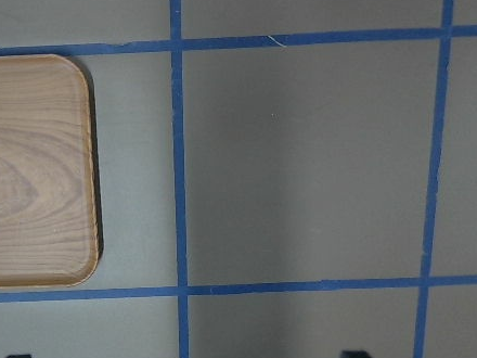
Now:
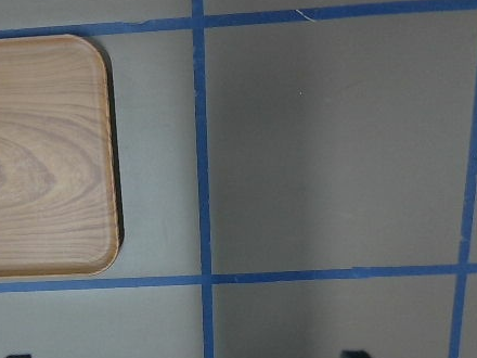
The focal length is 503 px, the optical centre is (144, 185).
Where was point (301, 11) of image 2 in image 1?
[273, 37]
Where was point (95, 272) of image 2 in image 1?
[75, 283]
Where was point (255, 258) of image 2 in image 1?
[229, 271]
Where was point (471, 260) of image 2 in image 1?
[432, 274]
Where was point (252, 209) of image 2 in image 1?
[226, 224]
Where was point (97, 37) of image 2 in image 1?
[79, 57]
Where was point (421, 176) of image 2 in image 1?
[385, 193]
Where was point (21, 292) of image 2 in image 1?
[1, 302]
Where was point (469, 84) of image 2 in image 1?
[429, 107]
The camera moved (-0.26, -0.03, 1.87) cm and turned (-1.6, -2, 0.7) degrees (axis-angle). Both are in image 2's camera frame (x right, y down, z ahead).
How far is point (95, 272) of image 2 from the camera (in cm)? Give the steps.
Same point in image 1: (75, 283)
Lens distortion: small
With the camera's turn undone = (75, 283) rotated by (1.6, 2, -0.7) degrees = (94, 269)
Parallax in y = 269 - 272 = -3 px, too small to triangulate
Estimated depth: about 48.5 cm
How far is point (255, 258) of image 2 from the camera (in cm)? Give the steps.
Same point in image 1: (229, 271)
Lens distortion: small
With the camera's turn undone = (229, 271) rotated by (1.6, 2, -0.7) degrees = (248, 256)
Parallax in x = 248 - 255 = -7 px, too small to triangulate
Estimated depth: about 48.5 cm
